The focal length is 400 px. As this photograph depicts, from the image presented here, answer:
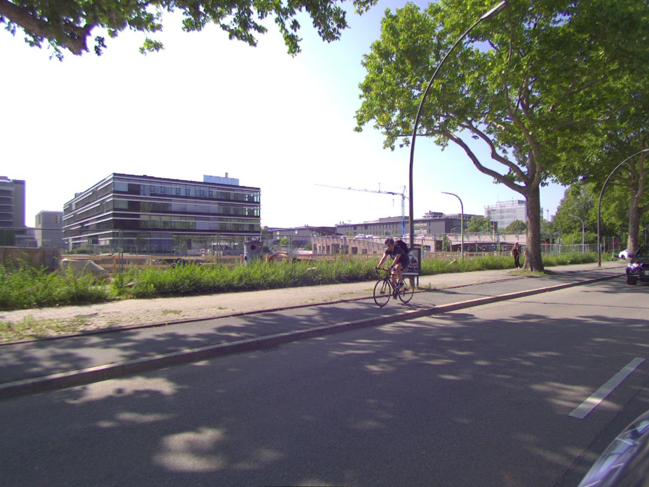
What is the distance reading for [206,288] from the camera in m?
12.1

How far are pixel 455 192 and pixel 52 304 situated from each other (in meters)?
22.6

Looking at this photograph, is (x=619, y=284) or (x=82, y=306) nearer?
(x=82, y=306)

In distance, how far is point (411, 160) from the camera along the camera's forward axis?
14.0m

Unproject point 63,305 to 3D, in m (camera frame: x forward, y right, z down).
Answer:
(9.24, -6.17, 1.41)

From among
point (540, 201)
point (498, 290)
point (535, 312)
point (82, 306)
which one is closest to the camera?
point (82, 306)

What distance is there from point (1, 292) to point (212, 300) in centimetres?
471

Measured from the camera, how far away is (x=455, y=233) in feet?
247

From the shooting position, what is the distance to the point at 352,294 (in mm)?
11416

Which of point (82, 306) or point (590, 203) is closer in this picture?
point (82, 306)

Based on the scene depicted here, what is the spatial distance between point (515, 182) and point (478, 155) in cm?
268

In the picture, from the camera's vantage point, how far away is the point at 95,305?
9.19 m

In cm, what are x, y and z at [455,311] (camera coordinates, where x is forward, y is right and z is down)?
(1012, 322, 162)

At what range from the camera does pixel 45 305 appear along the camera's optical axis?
920 centimetres

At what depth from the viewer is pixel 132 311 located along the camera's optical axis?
8.35 metres

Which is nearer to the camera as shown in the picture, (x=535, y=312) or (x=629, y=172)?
(x=535, y=312)

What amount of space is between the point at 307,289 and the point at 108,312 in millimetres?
6040

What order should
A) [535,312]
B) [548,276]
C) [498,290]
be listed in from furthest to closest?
1. [548,276]
2. [498,290]
3. [535,312]

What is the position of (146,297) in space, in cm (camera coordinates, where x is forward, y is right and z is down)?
(1064, -481, 141)

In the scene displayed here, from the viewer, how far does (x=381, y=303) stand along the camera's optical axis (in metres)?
10.3

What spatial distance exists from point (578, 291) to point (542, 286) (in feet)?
3.69

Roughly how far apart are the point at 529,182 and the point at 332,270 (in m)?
12.8

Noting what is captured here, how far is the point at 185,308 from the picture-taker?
892 centimetres
